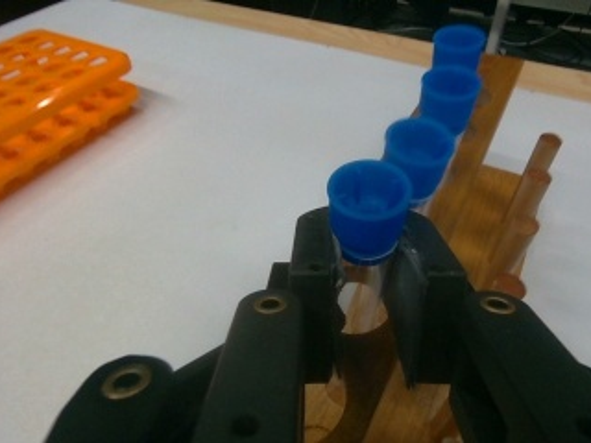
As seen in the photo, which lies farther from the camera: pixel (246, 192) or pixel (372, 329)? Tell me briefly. The more distant is pixel (246, 192).
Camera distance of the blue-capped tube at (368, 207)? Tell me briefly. Close to 68 mm.
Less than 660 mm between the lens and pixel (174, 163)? Yes.
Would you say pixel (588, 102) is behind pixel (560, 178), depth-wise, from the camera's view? Yes.
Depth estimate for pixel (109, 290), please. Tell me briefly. Its depth is about 227 mm.
